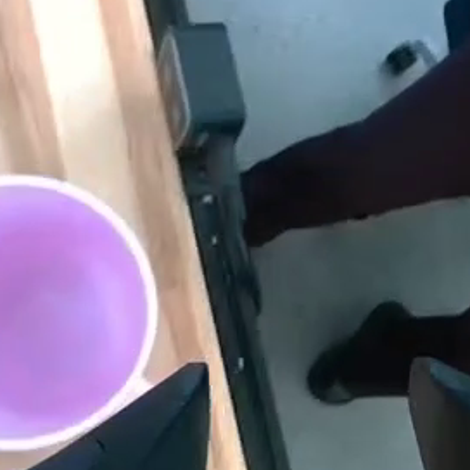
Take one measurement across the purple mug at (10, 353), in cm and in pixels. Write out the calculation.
True size: about 8.4 cm
Endpoints: (10, 175), (10, 450)
Apparent size = 450 - 175 = 275 px
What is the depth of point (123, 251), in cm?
19.2
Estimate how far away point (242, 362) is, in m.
0.282
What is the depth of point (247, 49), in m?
1.187
